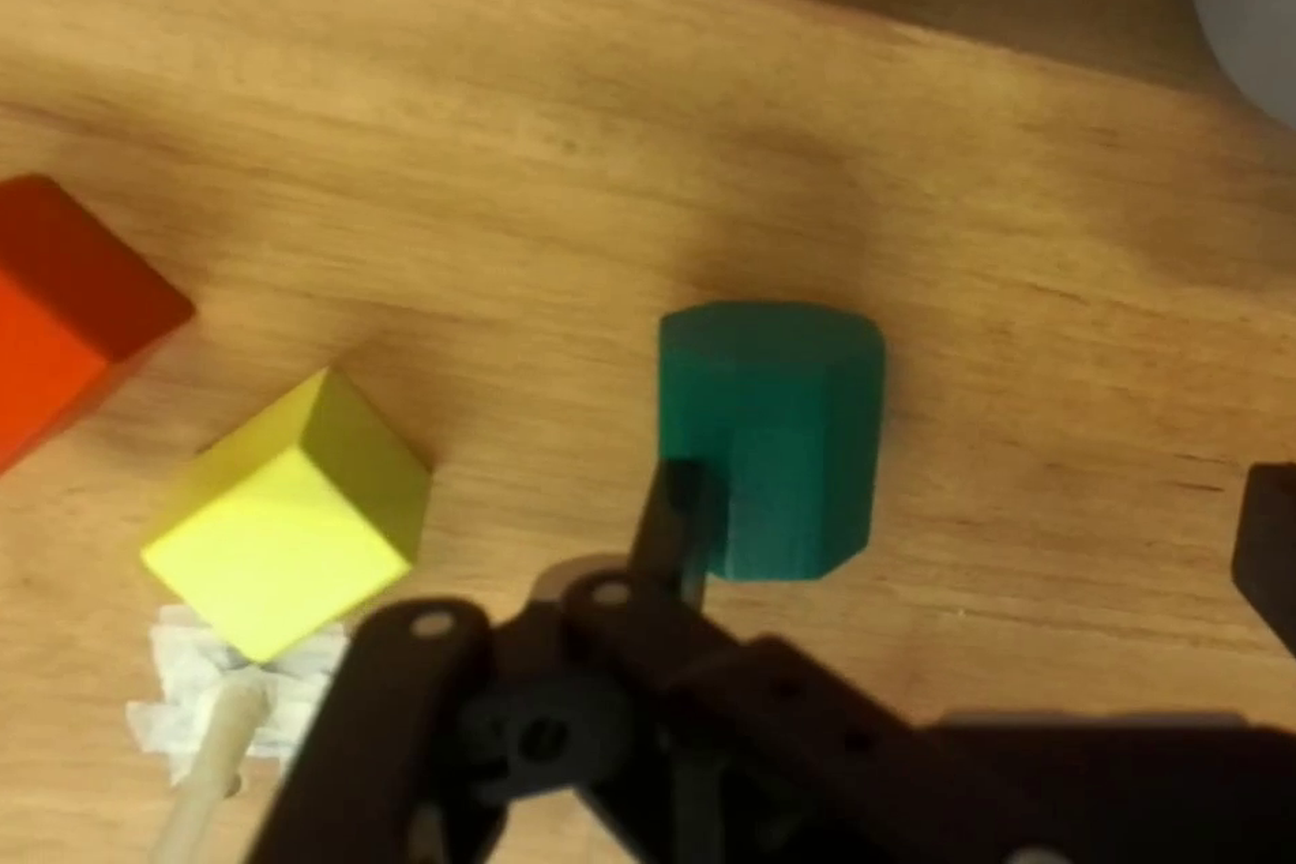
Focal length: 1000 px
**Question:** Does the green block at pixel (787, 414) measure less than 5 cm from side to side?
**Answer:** yes

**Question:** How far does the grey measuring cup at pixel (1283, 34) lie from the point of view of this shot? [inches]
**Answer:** 5.5 in

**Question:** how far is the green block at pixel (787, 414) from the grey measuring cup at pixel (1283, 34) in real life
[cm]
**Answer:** 8.9 cm

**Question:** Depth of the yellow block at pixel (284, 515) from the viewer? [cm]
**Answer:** 16.2 cm

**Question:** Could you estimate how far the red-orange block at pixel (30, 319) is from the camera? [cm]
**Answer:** 14.7 cm

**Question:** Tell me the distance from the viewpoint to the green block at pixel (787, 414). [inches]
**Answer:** 6.1 in

